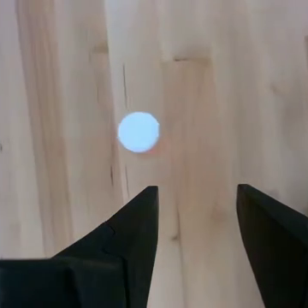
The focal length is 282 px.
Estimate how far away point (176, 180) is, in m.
0.24
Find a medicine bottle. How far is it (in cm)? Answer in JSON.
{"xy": [138, 132], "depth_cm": 17.8}
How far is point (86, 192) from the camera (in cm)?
23.5
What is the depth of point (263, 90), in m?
0.25
